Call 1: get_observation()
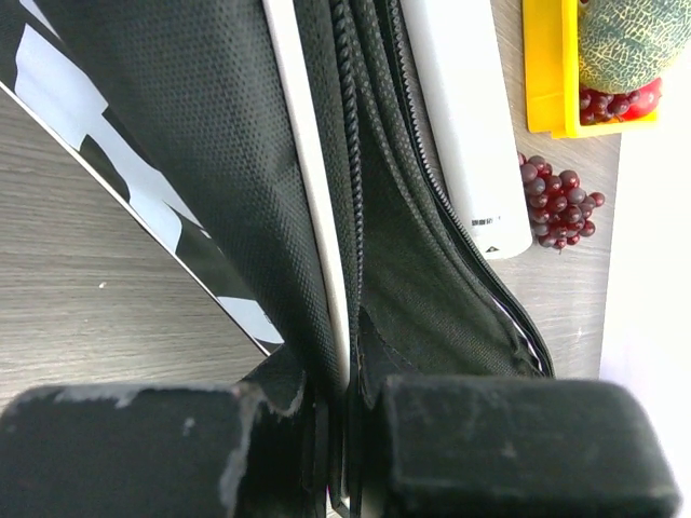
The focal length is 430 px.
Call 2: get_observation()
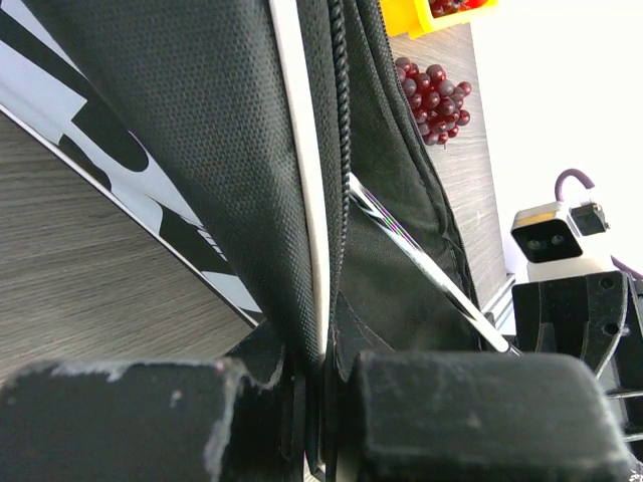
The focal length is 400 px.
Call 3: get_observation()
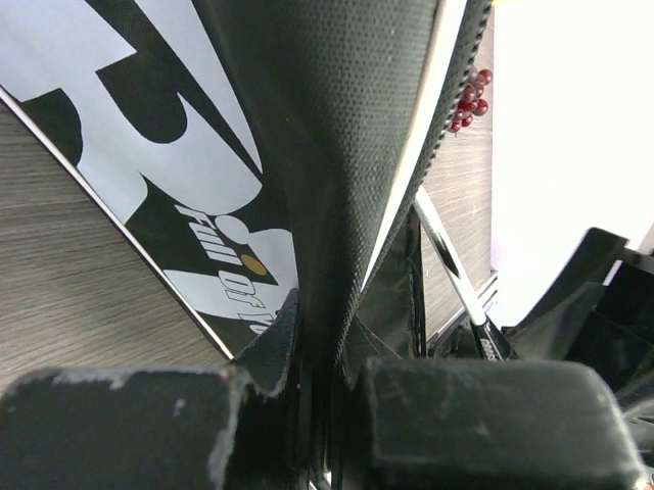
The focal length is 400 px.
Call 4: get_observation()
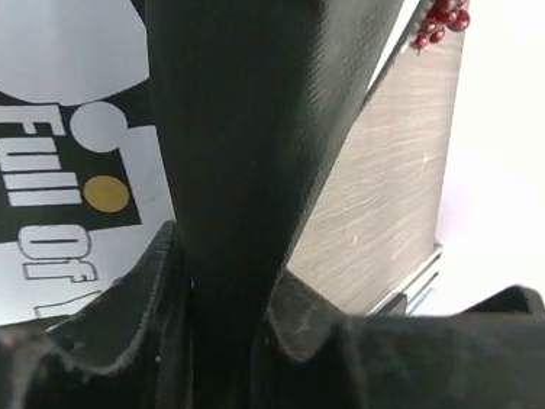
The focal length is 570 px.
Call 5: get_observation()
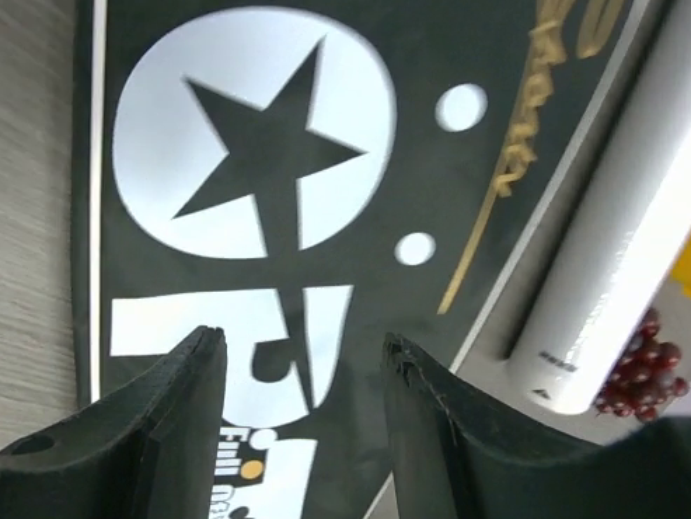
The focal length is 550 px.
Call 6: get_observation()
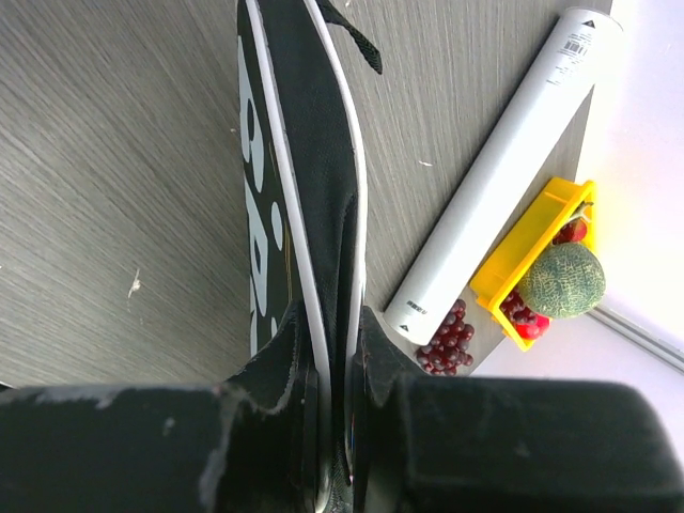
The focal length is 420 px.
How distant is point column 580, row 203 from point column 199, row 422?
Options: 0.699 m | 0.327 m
0.699 m
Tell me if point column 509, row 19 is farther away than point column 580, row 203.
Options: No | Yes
No
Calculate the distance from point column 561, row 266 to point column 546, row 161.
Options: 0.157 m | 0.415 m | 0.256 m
0.157 m
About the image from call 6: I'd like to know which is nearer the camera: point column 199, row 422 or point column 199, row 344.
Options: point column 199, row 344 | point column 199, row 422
point column 199, row 422
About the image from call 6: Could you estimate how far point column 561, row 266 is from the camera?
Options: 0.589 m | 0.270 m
0.589 m
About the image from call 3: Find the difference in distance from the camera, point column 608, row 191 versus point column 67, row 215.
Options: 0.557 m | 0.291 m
0.557 m
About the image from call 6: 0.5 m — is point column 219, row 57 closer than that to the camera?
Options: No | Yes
Yes
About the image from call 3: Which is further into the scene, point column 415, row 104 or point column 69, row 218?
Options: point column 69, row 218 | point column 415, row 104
point column 69, row 218
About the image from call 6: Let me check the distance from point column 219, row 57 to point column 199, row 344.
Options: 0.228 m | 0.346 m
0.228 m
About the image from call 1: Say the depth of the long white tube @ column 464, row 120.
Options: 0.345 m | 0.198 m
0.345 m
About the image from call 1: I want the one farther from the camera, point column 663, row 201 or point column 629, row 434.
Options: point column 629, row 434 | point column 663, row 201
point column 663, row 201
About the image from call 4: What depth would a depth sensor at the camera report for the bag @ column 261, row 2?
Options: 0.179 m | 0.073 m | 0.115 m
0.073 m
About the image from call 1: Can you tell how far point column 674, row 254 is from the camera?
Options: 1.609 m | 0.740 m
0.740 m
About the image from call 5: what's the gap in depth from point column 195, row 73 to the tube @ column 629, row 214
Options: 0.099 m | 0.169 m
0.169 m
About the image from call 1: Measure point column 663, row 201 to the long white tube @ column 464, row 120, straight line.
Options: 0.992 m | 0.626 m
0.626 m
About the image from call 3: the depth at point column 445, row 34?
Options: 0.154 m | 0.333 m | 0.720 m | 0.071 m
0.071 m
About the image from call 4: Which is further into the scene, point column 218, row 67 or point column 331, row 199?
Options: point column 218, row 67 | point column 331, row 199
point column 331, row 199
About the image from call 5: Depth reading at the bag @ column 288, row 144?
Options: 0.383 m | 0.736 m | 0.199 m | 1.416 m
0.199 m
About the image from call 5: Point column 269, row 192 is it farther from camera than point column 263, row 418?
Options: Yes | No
No
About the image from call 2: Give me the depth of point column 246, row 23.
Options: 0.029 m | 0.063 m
0.063 m
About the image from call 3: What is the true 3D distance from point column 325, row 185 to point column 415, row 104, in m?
0.024 m
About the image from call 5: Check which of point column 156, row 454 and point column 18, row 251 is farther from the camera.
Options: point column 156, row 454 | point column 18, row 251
point column 18, row 251
